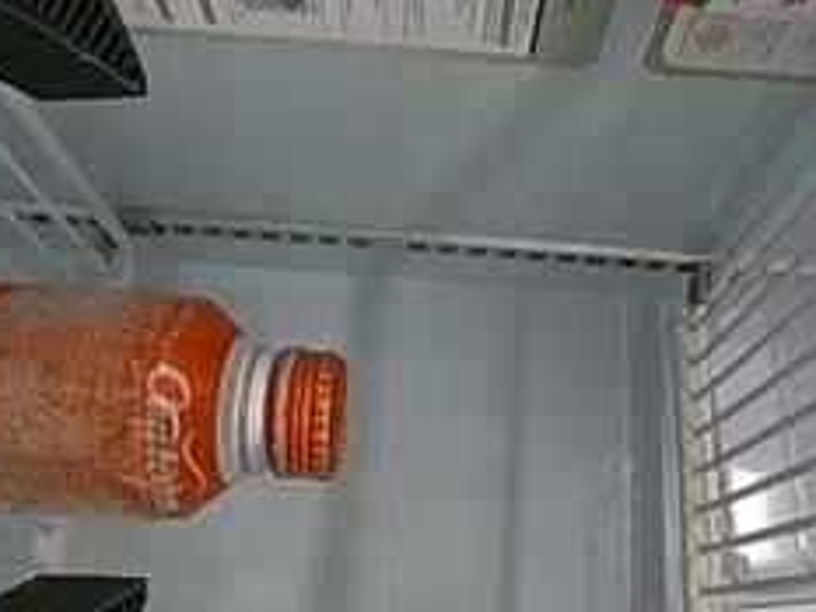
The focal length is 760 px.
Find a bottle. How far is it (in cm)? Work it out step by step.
Location: (50, 400)
Edges: (88, 516), (101, 289)
Apparent size = sqrt((101 - 88)^2 + (516 - 289)^2) = 227 px
Actual size ≈ 6.2 cm
Depth = focal length * actual size / apparent size = 760 * 6.2 / 227 = 20.8 cm
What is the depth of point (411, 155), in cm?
30.0
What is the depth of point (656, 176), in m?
0.299
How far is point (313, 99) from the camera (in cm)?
27.3
